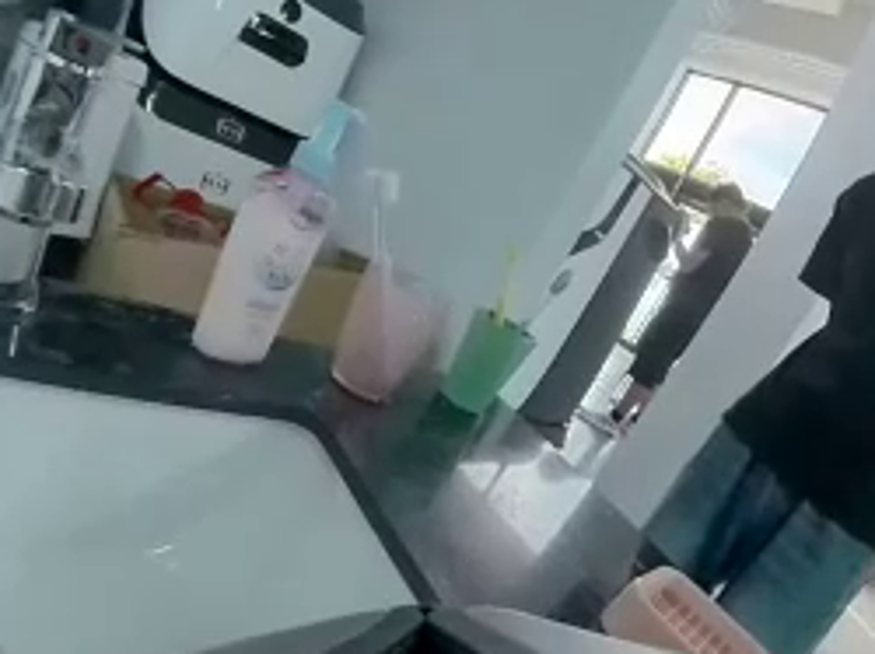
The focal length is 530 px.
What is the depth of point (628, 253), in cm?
144.9
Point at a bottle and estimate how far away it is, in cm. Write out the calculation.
Position in the image: (278, 236)
Edges: (236, 214), (317, 246)
Span in the image = √((317 - 236)² + (246 - 214)²) = 87 px
True span ≈ 5.8 cm
Depth = focal length · true span / span in the image = 530 · 5.8 / 87 = 35.3 cm
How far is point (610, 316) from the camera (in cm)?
153.5
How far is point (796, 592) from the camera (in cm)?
64.4
